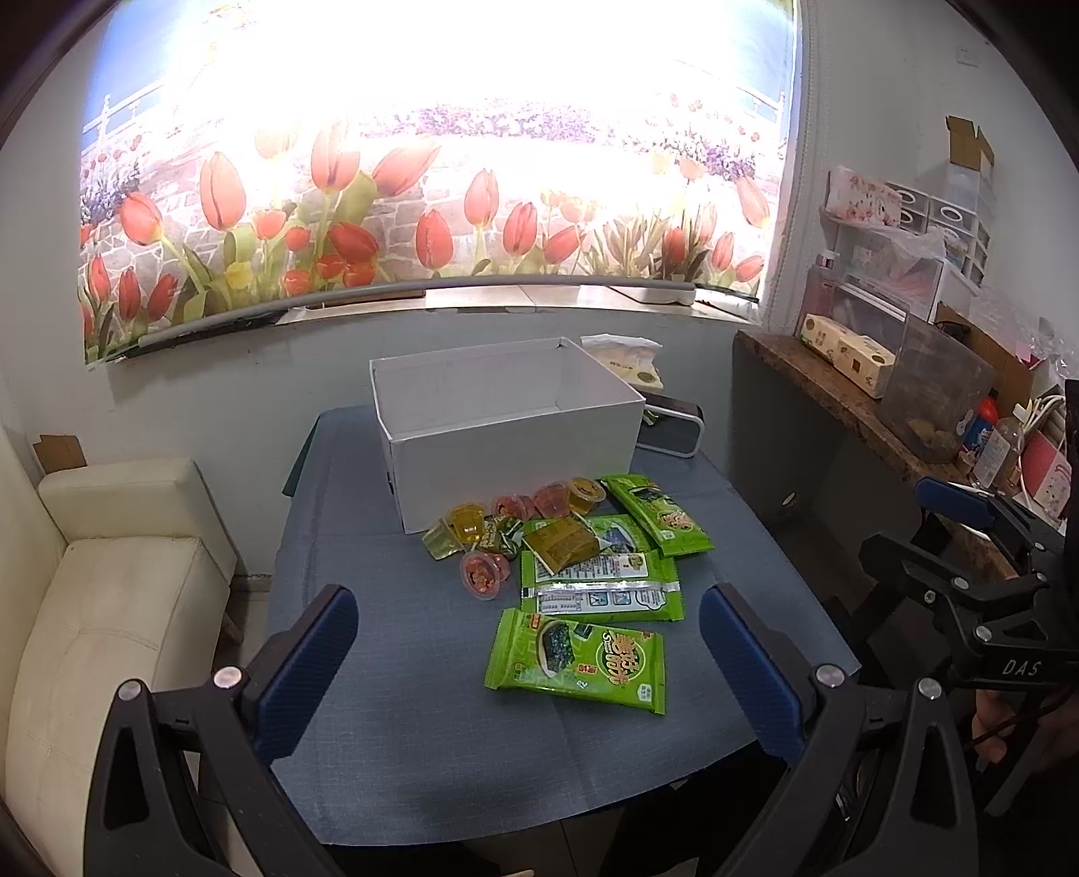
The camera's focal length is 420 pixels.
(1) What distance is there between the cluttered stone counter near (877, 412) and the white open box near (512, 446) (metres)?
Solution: I'd say 0.655 metres.
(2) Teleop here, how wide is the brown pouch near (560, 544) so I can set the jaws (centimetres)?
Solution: Roughly 6.3 centimetres.
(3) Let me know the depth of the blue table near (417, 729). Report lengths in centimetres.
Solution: It's 26.6 centimetres away.
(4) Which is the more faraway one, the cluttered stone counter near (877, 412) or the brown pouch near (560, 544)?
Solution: Looks like the cluttered stone counter.
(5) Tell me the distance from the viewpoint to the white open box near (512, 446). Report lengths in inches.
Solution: Roughly 16.4 inches.
